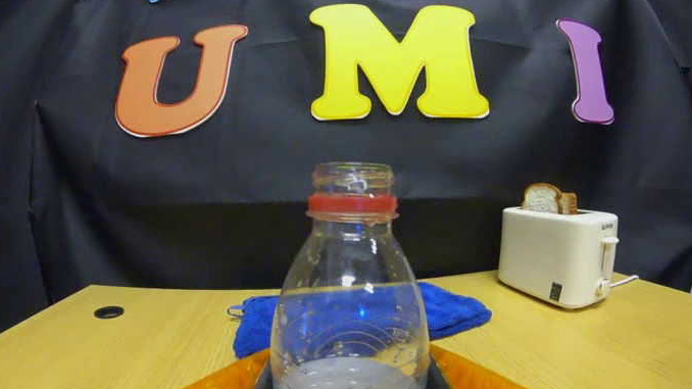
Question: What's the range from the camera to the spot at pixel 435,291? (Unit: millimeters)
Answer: Approx. 463 millimeters.

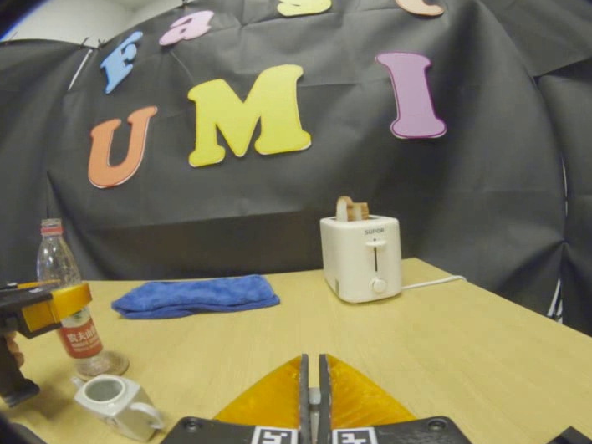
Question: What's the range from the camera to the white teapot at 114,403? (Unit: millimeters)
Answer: Approx. 130 millimeters.

